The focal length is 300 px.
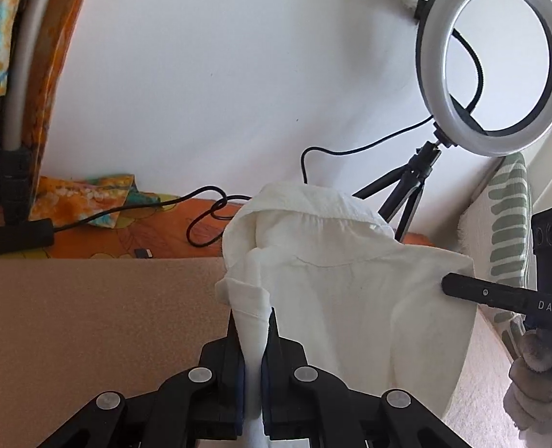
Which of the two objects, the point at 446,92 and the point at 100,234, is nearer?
the point at 100,234

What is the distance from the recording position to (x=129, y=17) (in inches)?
6.32

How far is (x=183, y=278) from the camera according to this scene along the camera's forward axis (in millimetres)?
231

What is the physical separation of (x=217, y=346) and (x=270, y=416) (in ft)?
0.11

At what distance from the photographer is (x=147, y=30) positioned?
0.575 feet

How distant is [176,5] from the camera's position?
0.17 metres

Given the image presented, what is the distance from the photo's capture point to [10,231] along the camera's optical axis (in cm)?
15.9

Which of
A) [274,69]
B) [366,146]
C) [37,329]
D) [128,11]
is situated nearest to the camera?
[37,329]

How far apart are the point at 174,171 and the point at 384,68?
0.888 feet

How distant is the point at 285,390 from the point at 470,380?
1.489ft

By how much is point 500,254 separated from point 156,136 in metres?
0.85

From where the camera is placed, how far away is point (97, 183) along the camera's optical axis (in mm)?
240

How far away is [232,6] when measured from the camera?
0.624 feet

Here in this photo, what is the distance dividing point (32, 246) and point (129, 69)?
160mm

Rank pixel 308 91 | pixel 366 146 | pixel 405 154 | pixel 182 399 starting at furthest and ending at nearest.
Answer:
pixel 405 154
pixel 366 146
pixel 308 91
pixel 182 399

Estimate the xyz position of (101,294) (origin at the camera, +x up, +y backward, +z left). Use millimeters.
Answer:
(-50, -180, 124)

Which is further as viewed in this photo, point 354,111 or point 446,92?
point 354,111

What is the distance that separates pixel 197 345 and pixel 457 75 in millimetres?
485

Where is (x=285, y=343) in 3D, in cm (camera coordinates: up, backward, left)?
(-4.2, -9.8, -0.4)

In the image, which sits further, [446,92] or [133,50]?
[446,92]

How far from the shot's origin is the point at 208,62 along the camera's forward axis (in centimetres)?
22.1

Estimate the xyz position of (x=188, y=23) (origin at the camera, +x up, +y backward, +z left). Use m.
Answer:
(0.159, -0.187, 0.065)

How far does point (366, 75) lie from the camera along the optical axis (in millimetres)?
301
